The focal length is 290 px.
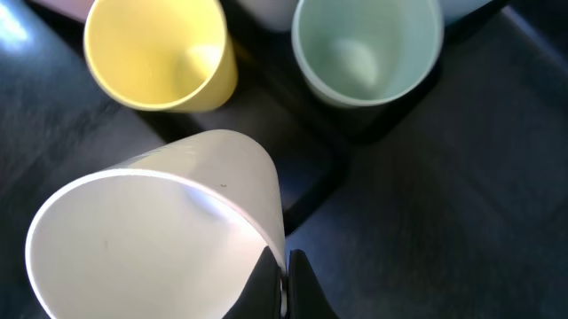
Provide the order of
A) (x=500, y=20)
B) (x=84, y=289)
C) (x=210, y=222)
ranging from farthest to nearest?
1. (x=500, y=20)
2. (x=210, y=222)
3. (x=84, y=289)

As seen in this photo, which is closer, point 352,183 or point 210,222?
point 210,222

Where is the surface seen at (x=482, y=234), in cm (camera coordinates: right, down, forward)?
(15.9, 5.7, 22.9)

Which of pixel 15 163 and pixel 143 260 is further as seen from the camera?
pixel 15 163

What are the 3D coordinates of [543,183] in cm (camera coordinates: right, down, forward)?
(20.4, 1.7, 22.5)

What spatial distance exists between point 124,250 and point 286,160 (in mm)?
146

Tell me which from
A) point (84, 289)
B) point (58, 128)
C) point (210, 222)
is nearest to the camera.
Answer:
point (84, 289)

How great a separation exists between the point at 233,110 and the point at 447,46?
176 millimetres

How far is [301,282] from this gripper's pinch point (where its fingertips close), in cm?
2.3

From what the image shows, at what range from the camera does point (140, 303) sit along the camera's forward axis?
101 millimetres

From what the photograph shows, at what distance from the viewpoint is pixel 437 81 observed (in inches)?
8.93

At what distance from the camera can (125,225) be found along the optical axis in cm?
11.0

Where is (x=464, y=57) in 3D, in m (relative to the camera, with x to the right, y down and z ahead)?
(0.142, -0.082, 0.225)

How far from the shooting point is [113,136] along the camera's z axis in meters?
0.243

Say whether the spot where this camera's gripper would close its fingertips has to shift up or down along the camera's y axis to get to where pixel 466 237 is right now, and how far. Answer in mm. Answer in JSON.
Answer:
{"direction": "down", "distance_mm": 25}

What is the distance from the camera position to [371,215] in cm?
23.4

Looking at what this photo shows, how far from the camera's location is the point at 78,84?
24.5 cm

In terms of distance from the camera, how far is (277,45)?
0.234 metres

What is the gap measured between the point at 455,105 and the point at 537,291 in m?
0.161

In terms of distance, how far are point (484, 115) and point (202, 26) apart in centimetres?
22.0

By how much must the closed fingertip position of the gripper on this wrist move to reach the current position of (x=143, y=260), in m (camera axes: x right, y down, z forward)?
(-0.053, 0.003, 0.012)

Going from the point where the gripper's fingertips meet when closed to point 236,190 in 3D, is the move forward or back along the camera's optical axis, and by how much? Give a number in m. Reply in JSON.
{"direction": "back", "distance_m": 0.019}

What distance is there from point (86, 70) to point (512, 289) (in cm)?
39.2

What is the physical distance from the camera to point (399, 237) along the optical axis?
23.3cm

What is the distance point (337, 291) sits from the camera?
23.6 cm

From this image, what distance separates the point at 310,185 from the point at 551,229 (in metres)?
0.192
